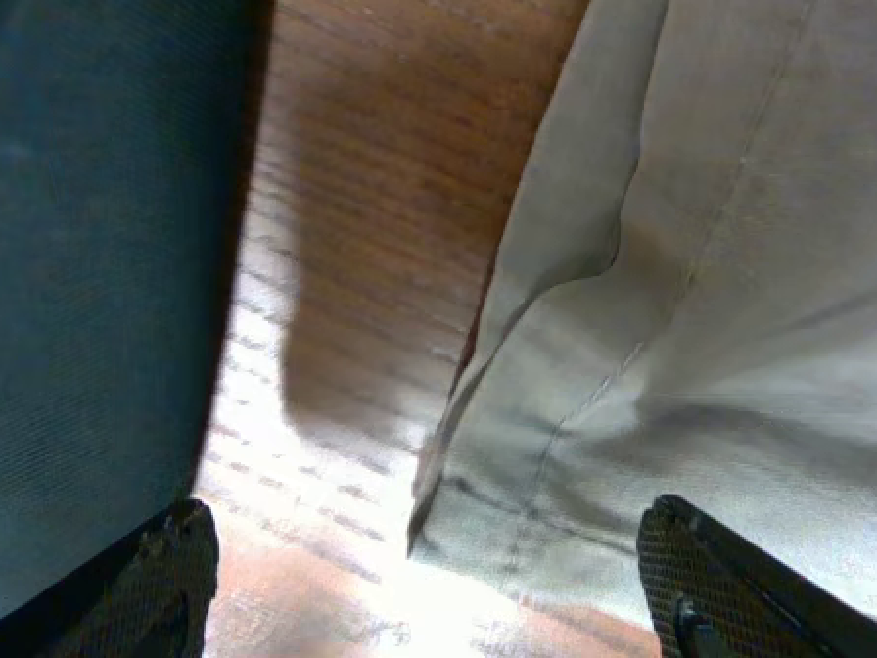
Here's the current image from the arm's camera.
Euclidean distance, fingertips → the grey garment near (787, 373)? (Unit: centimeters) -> approx 6.9 cm
